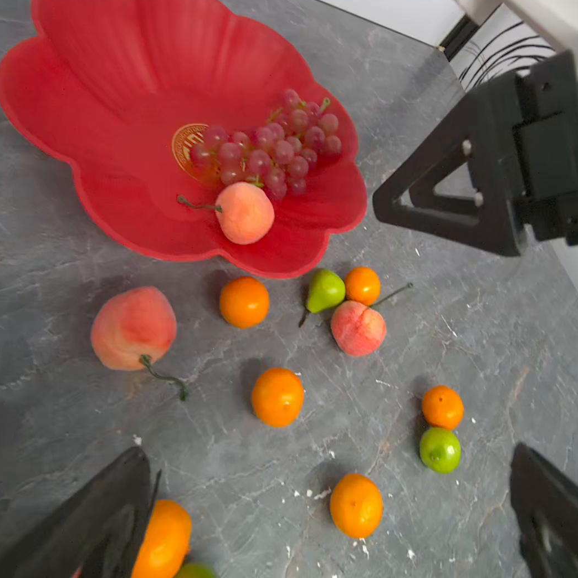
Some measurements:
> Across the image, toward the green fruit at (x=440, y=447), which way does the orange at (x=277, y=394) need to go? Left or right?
right
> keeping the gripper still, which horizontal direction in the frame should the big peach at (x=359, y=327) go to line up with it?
left
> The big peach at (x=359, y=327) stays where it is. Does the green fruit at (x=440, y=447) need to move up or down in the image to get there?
up
